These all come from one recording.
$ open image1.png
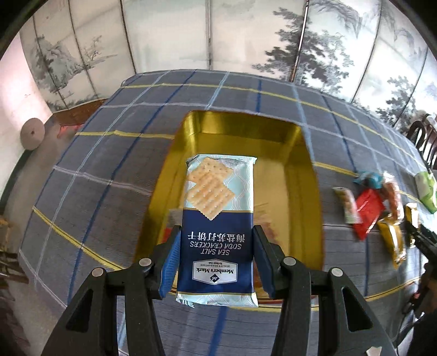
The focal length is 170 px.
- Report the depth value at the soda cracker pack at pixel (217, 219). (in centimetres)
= 11.0
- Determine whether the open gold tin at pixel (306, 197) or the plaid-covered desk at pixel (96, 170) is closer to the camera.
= open gold tin
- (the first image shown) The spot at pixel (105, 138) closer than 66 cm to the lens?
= yep
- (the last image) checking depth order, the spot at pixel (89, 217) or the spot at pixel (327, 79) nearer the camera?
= spot at pixel (89, 217)
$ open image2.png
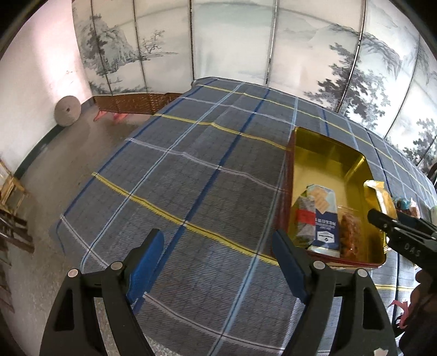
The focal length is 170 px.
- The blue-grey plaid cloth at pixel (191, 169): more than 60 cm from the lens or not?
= nope
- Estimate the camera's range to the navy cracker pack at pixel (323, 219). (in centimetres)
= 19.8
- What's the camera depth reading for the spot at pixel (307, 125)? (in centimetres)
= 37.7
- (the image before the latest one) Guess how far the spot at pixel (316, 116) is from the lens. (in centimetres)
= 32.4
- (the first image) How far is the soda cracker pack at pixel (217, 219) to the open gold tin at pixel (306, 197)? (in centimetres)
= 13.8
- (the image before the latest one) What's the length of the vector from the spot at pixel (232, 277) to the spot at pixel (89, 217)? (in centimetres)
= 22.4
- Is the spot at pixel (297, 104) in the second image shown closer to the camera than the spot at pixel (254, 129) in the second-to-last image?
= nope
